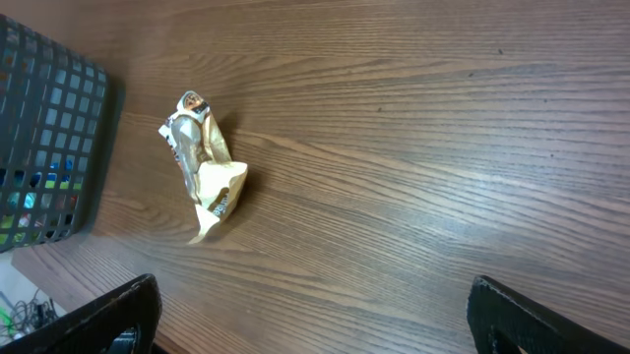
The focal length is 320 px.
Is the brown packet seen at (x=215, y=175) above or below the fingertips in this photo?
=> Above.
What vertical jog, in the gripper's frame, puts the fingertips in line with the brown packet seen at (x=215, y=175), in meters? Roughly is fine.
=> 0.10 m down.
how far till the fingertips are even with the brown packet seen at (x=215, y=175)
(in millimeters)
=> 299 mm.
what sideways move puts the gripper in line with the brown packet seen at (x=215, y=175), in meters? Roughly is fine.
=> 0.13 m left.
